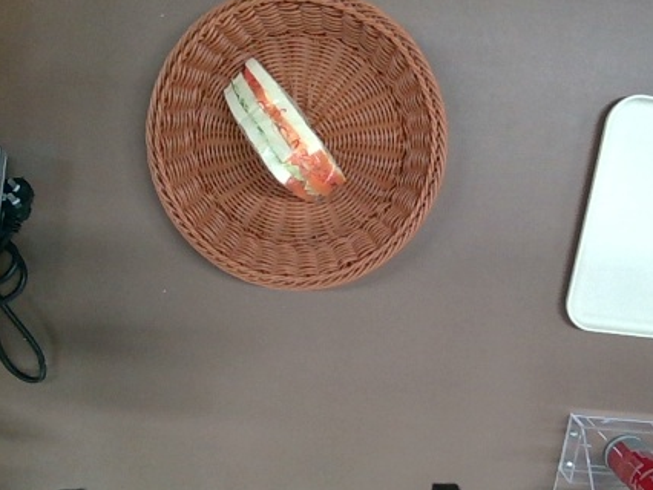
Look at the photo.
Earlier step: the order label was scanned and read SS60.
Prompt: Give me the depth of the round reddish-brown wicker basket seen at (373, 196).
Response: 62.9 cm.

Prompt: Give me the range from the camera to the sandwich seen at (284, 129).
Response: Estimated at 54.9 cm.

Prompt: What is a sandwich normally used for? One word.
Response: Eating

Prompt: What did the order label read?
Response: The order label read SS60.

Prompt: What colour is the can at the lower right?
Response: The can is red.

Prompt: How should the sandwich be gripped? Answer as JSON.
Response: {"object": "sandwich", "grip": "gentle", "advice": "Close slowly on the sides and avoid squashing it"}

